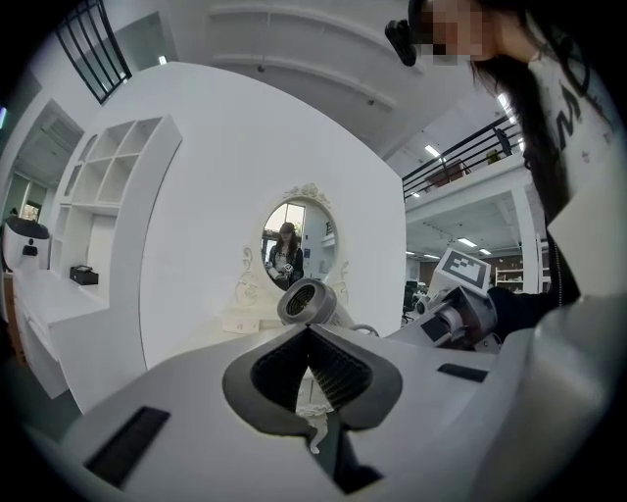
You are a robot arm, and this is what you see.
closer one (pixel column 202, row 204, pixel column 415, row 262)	Pixel column 202, row 204.
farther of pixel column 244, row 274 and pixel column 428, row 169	Pixel column 428, row 169.
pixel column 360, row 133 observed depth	377.7 cm.
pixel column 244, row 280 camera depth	71.9 cm.
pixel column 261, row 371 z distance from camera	6.0 cm.
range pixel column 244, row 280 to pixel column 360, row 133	520.5 cm.
